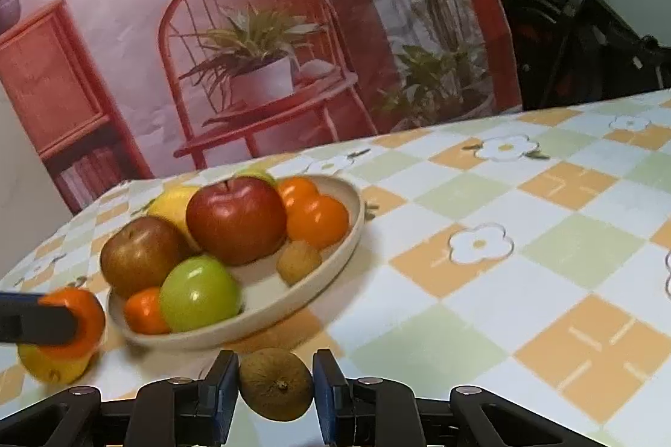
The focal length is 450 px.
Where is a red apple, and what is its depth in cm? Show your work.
Location: (237, 218)
Edge pixels: (193, 235), (283, 205)
Span in pixels = sqrt((283 - 193)^2 + (235 - 205)^2) = 95 px
Actual span ≈ 6.5 cm
Depth = focal length * actual span / span in pixels = 450 * 6.5 / 95 = 30.8 cm
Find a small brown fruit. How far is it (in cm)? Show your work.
Location: (297, 259)
Edge pixels: (279, 274), (314, 247)
Span in pixels = sqrt((314 - 279)^2 + (274 - 247)^2) = 44 px
Actual span ≈ 2.6 cm
Depth = focal length * actual span / span in pixels = 450 * 2.6 / 44 = 26.6 cm
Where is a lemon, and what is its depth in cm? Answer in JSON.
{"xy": [170, 205], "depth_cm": 34.8}
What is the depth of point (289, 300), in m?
0.237
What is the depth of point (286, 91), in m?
0.981
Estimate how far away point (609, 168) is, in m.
0.249
